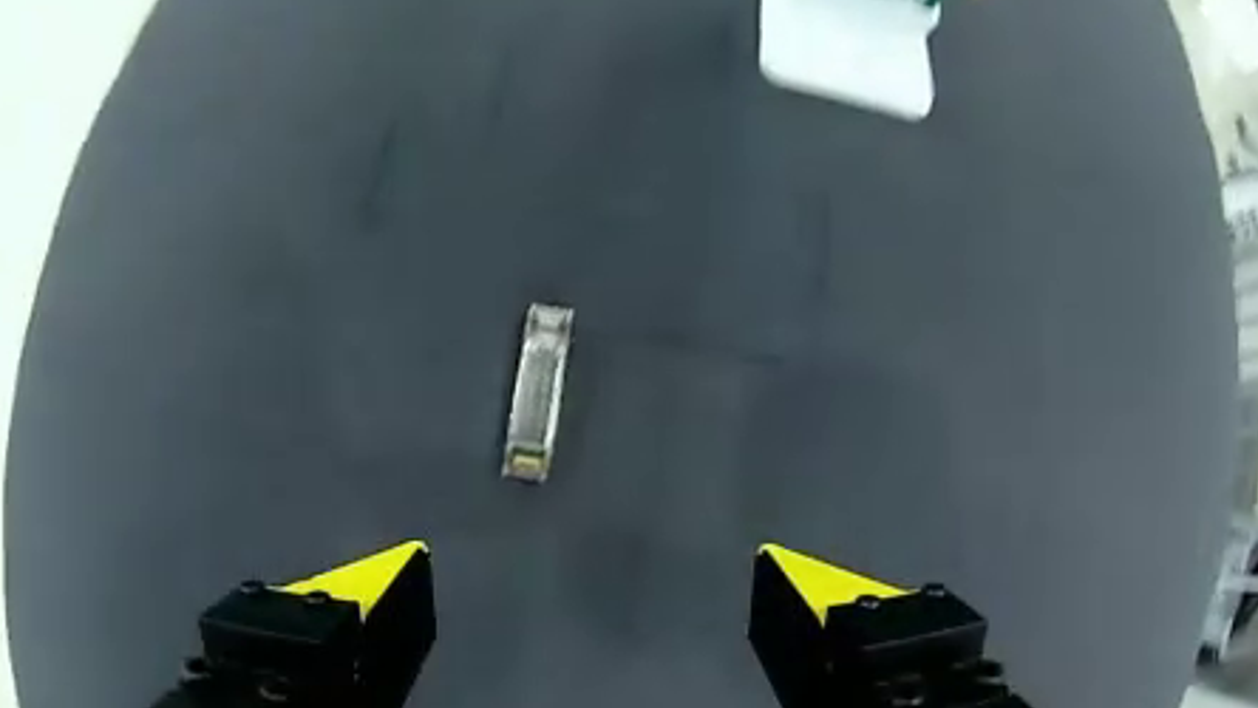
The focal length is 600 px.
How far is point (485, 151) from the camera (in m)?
0.21
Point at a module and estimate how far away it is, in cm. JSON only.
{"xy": [536, 395], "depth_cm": 19.4}
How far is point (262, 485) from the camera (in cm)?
18.7
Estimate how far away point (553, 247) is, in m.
0.21
